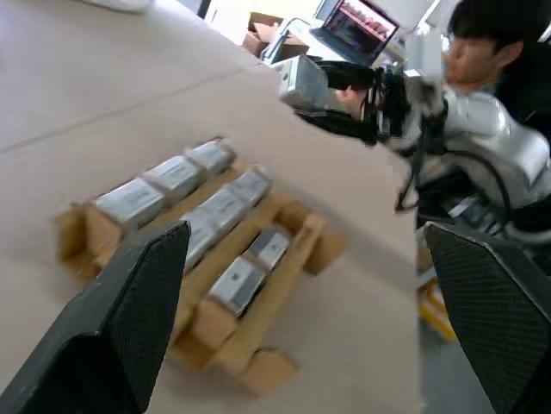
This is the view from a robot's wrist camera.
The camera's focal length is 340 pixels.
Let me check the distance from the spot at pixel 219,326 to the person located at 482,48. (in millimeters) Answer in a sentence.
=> They're about 989 millimeters apart.
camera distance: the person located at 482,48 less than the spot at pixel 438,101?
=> no
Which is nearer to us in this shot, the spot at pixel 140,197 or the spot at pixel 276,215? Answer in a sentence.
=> The spot at pixel 140,197 is closest.
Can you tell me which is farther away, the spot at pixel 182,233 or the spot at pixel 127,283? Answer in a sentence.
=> The spot at pixel 182,233 sits farther back.
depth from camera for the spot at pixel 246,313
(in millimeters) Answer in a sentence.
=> I'd estimate 214 millimeters.
